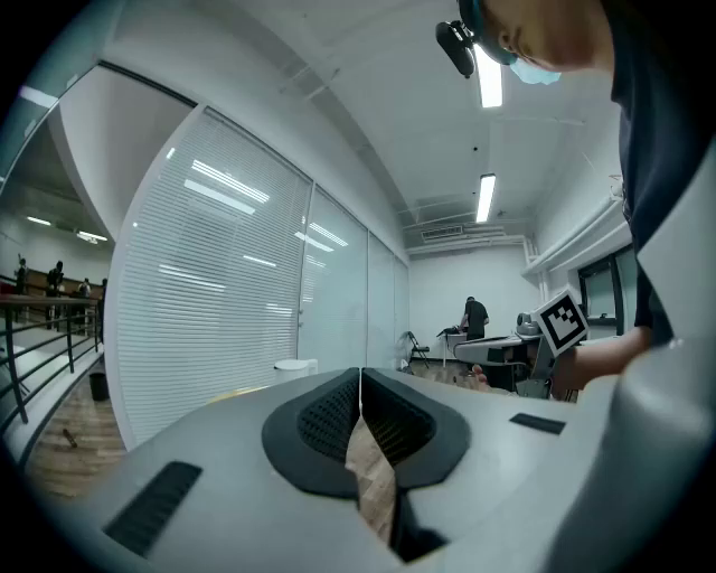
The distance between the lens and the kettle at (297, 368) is 2.0ft.
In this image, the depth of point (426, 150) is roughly 6.6ft.
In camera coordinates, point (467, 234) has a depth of 11.4ft.
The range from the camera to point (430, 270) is 13.8ft.
